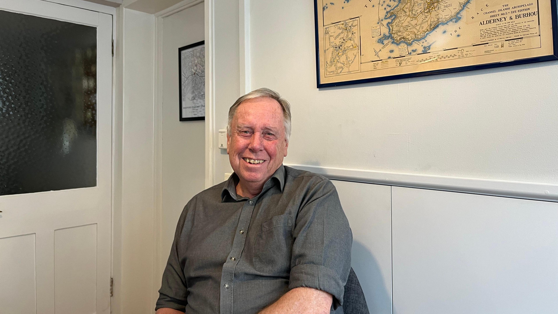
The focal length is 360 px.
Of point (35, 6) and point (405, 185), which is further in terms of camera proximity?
point (35, 6)

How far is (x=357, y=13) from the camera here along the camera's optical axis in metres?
1.32

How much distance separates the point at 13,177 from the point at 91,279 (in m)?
0.81

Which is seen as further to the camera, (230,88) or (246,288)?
(230,88)

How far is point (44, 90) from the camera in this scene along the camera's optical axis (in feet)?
7.06

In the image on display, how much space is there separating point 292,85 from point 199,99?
2.88 feet

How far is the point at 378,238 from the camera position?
1.29m

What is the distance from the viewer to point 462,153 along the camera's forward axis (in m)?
1.11

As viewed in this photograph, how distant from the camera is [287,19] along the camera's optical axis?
1576 millimetres

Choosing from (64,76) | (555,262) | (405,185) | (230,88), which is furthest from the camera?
(64,76)

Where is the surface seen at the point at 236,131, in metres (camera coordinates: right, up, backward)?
(-0.16, 0.09, -1.32)

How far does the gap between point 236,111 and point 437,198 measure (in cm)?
76

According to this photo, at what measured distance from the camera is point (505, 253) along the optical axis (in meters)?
1.03

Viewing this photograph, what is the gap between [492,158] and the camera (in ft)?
3.47

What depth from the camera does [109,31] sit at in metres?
2.45

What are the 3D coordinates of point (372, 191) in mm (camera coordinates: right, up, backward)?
(339, -126, -1302)

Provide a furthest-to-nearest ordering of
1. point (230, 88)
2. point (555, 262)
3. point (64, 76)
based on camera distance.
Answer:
point (64, 76) → point (230, 88) → point (555, 262)

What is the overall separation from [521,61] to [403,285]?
2.57 ft

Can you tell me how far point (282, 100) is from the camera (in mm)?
1346

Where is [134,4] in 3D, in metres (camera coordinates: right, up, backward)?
(-0.94, 1.00, -2.35)

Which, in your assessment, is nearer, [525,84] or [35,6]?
[525,84]

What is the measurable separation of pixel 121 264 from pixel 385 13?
2.25 meters

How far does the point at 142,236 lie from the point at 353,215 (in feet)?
5.73
